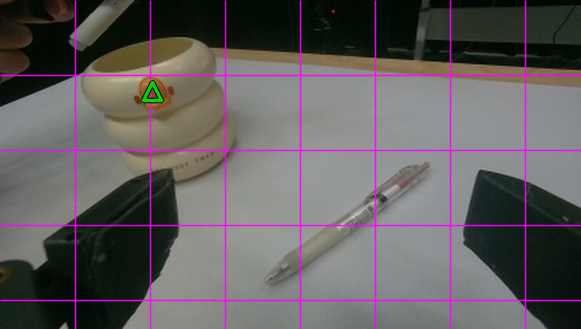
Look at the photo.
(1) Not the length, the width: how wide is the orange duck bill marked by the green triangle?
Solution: 17 mm
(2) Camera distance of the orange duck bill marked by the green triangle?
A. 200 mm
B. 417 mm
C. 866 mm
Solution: A
